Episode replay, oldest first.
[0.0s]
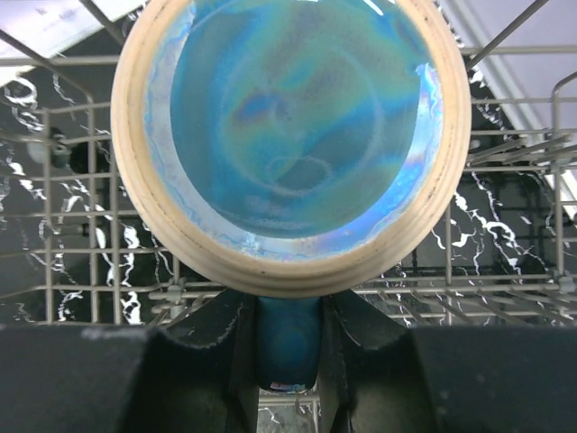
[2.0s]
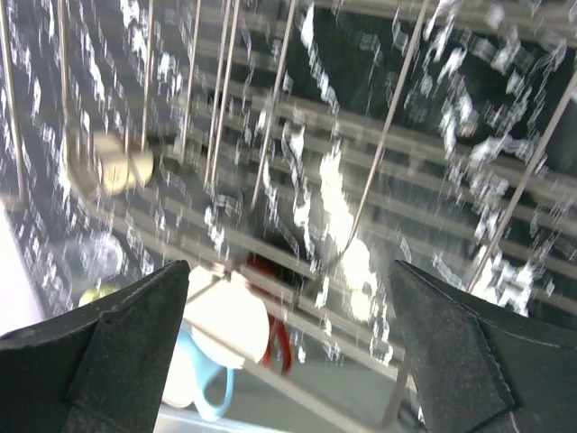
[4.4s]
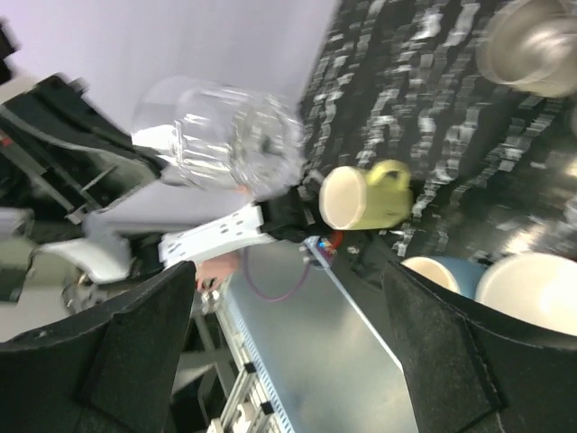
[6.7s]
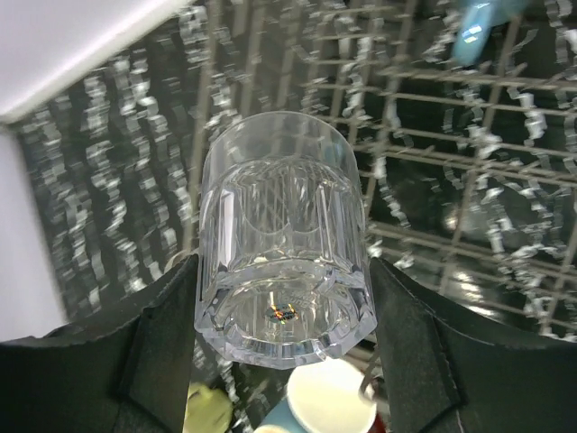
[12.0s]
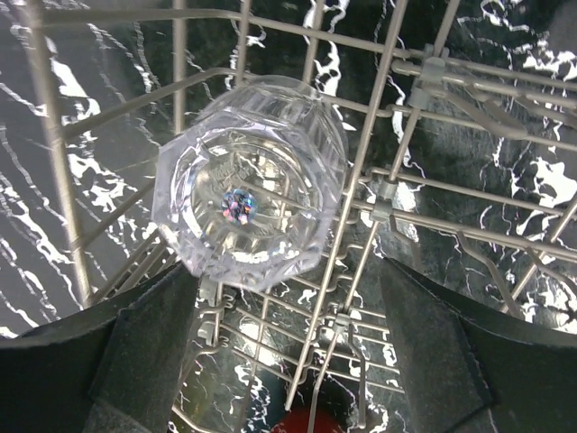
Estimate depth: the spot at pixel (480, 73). 214 mm.
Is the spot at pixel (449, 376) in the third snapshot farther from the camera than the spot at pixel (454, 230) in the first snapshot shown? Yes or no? No.
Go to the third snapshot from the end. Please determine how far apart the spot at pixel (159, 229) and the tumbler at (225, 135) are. 714 mm.
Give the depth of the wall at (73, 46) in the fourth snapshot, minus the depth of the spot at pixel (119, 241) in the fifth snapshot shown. 288 mm.
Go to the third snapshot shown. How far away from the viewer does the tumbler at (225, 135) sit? 216 mm.
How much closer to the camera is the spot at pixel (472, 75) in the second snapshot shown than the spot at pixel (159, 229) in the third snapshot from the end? 585 mm.
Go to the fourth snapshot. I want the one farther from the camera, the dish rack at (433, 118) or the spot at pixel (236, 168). The dish rack at (433, 118).
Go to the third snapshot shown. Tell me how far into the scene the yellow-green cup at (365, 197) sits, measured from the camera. 437 mm.
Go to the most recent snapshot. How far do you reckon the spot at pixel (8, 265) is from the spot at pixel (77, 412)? 414 mm.
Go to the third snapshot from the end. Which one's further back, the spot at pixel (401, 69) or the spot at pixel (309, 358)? The spot at pixel (309, 358).
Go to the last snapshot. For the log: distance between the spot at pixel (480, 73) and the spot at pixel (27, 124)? 345 mm.
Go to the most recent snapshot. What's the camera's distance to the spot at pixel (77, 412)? 68 mm.
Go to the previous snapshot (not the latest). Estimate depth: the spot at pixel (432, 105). 432 mm.
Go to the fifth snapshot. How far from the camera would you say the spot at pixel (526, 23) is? 199 mm.
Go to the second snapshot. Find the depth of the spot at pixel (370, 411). 406 mm.
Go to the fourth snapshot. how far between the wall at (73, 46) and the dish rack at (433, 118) 624 mm.
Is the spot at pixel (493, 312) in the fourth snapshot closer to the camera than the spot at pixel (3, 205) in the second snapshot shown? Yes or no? Yes.
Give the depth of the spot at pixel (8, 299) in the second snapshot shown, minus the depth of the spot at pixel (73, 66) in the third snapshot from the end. 150 mm.
